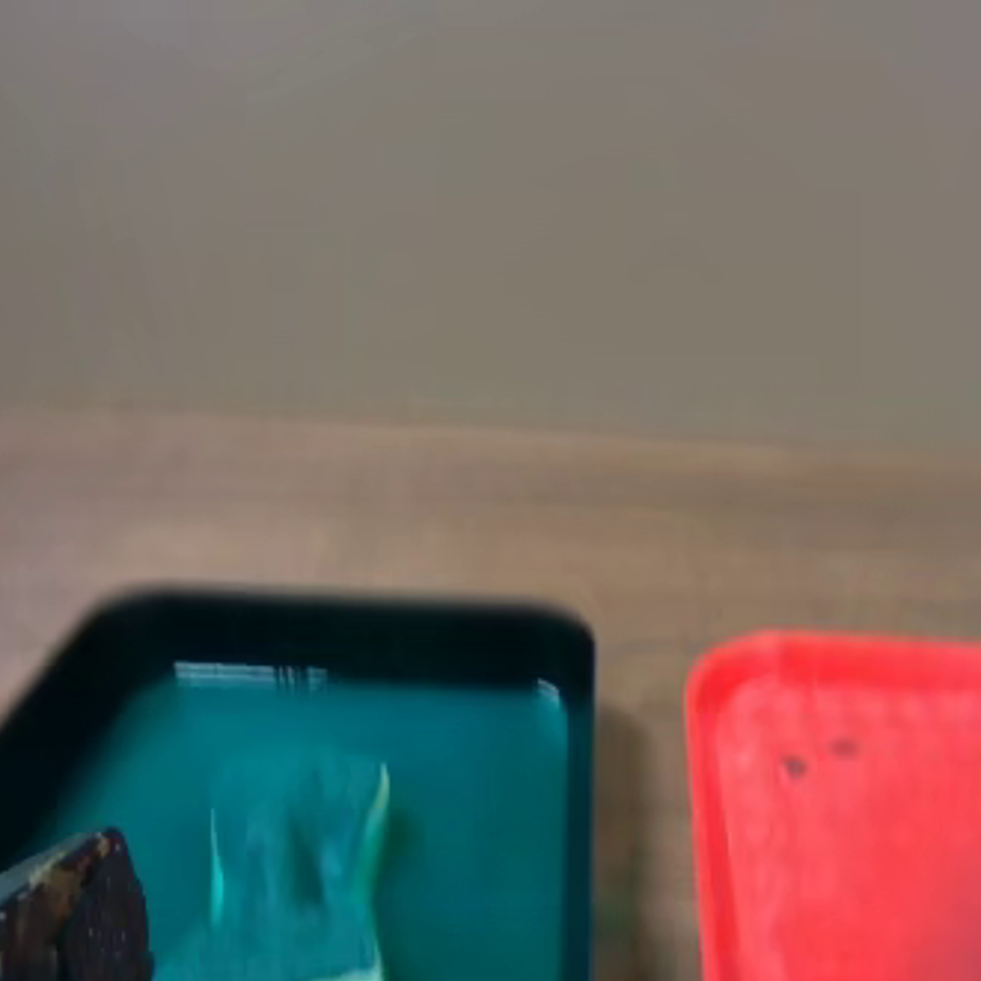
What is the vertical displacement of the sponge at (298, 890) from the gripper axis in the gripper frame, in cm? 13.5 down
Along the viewing direction, how far away is the sponge at (298, 890), in cm? Number only. 27.0
Tell me whether the jaws would still fall short of the tray at (480, 777) once pushed 40 cm along their axis. no
